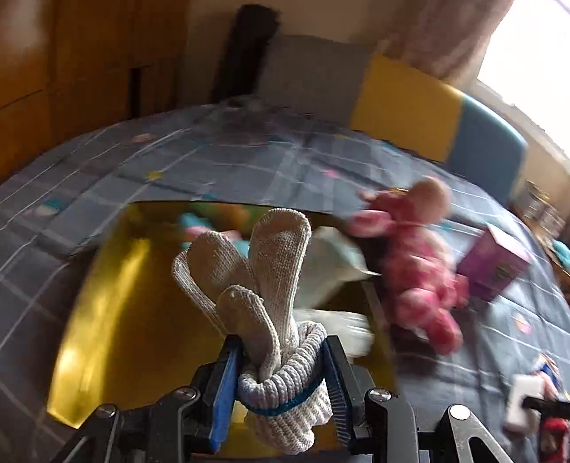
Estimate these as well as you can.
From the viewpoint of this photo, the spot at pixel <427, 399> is 23 cm away.
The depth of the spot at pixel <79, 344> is 18 cm.
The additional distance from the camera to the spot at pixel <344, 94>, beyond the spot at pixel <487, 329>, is 53 cm.
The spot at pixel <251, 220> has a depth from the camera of 36 cm.
